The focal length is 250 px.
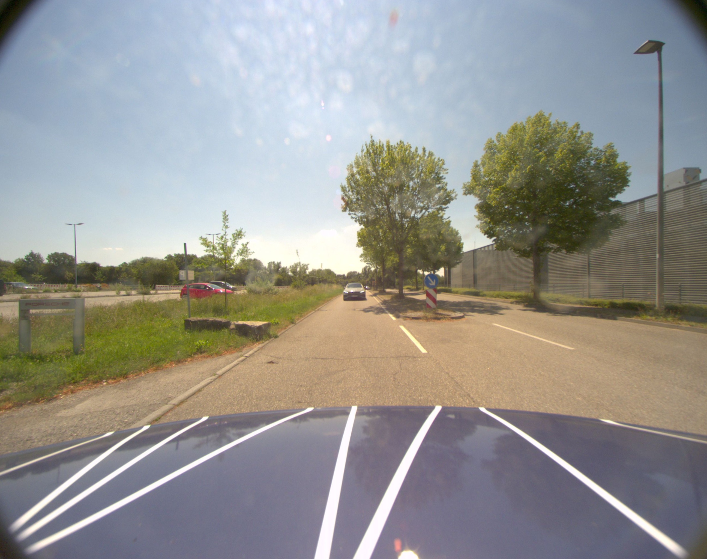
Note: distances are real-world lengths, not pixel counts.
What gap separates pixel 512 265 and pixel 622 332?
30.8 m

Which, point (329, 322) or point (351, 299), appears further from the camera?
point (351, 299)

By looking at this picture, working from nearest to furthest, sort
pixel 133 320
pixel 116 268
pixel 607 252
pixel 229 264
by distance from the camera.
pixel 133 320
pixel 229 264
pixel 607 252
pixel 116 268

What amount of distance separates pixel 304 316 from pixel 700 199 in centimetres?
2429

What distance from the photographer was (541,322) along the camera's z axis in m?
8.40

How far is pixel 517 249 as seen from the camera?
14.8 metres

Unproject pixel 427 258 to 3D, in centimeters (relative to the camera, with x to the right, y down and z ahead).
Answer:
(958, -321, 3303)

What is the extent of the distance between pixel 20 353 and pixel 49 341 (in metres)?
1.20

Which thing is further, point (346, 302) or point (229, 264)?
point (346, 302)

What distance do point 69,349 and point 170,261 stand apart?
6970cm

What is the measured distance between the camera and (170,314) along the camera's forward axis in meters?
9.26

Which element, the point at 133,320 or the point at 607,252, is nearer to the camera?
the point at 133,320

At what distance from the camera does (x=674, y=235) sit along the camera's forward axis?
1621cm

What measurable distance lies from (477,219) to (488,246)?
28.4 m

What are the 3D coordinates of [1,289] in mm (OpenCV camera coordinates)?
(-36383, 745, 25573)

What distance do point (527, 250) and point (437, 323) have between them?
377 inches

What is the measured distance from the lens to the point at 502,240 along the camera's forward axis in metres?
15.4

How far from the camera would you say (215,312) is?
1052 centimetres

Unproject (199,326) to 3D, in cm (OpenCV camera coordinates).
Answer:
(-419, 118, 669)

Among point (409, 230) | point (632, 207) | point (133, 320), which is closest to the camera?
point (133, 320)

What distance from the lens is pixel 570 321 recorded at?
841cm

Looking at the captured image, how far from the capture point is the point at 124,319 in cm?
806

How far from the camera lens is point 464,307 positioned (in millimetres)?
12966
